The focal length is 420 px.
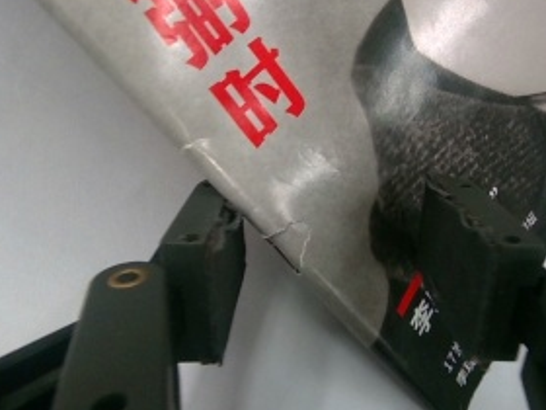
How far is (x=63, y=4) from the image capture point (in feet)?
0.226

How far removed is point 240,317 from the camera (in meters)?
0.118

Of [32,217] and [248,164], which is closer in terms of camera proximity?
[248,164]

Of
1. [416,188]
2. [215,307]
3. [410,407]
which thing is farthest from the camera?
[410,407]

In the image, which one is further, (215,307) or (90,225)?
(90,225)

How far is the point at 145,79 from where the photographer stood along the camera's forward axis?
2.81 inches

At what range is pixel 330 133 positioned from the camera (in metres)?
0.084

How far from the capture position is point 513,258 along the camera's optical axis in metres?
0.061

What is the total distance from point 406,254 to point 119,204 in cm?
8.2

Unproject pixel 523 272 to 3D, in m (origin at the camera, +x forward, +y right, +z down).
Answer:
(0.061, 0.038, 0.010)

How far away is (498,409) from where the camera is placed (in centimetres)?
11.6

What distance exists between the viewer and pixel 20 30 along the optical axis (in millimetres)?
142

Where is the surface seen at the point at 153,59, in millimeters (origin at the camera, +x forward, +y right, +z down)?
(71, -19, -24)

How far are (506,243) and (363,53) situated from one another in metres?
0.047

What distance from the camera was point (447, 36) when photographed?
3.71 inches

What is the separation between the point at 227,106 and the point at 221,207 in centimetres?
1.8

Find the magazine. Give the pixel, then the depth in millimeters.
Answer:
[437,104], 93 millimeters

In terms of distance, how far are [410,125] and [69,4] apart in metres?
0.067
